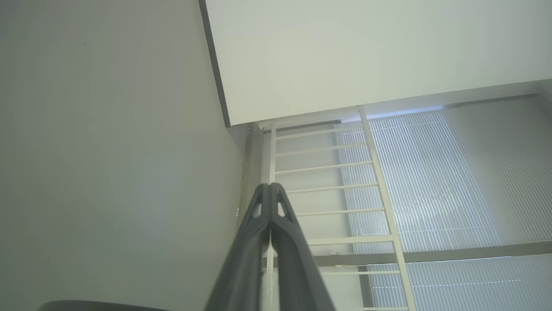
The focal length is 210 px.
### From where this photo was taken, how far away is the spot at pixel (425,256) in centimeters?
96.0 cm or so.

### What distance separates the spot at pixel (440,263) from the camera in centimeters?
Around 93.9 cm.

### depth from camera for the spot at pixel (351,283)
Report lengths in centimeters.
95.2 cm from the camera.

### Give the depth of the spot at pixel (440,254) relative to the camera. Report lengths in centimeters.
Close to 94.7 cm.

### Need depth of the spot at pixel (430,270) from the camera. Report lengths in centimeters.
Looks like 94.0 cm.

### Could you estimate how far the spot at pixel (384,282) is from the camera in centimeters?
Roughly 92.4 cm from the viewpoint.

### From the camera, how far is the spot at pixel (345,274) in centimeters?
About 97.3 cm.

